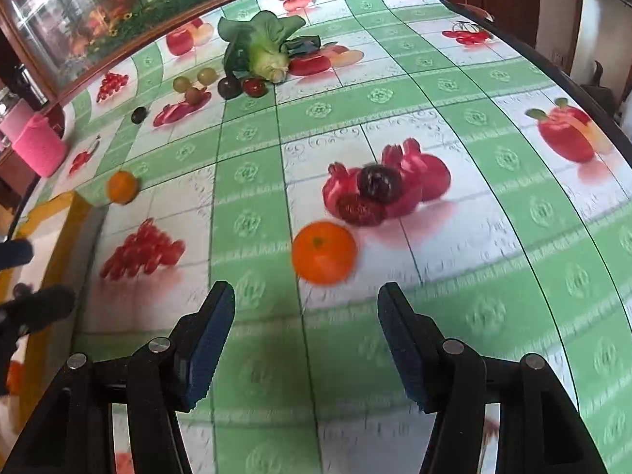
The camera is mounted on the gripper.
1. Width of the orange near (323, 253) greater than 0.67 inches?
Yes
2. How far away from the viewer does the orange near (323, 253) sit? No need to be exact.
About 6 inches
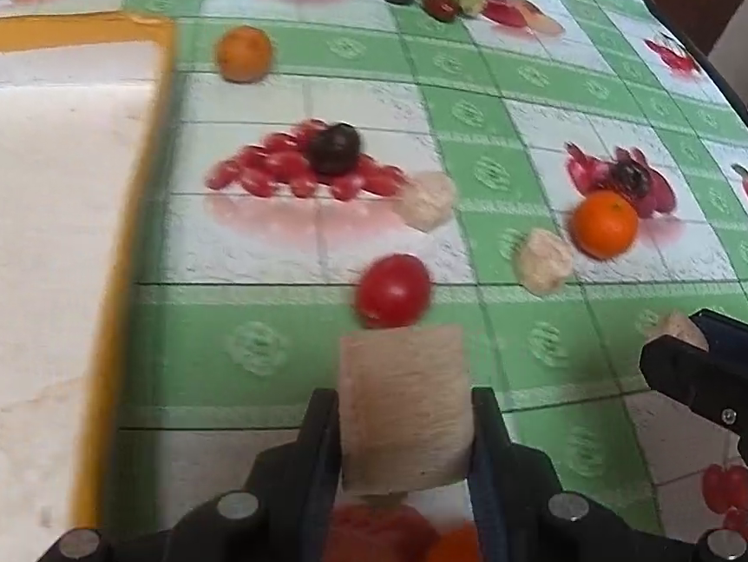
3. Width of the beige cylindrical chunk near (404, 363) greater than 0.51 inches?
Yes
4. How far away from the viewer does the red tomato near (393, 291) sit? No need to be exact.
About 8 inches
